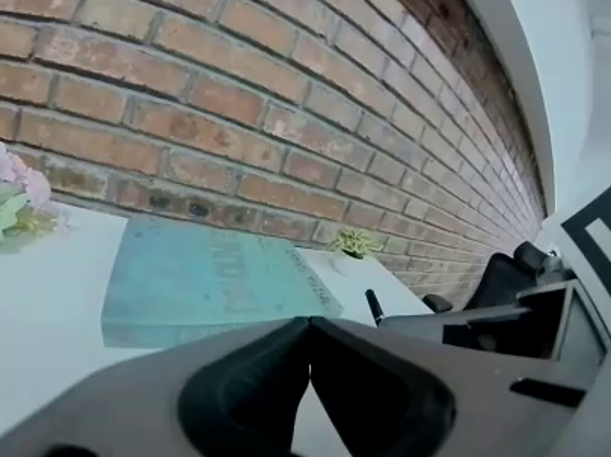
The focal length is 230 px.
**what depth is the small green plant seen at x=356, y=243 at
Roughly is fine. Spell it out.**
Forty-one centimetres.

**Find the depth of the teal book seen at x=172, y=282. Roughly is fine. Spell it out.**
Nineteen centimetres.

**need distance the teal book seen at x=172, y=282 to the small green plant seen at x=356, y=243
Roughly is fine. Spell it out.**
Thirty-one centimetres.

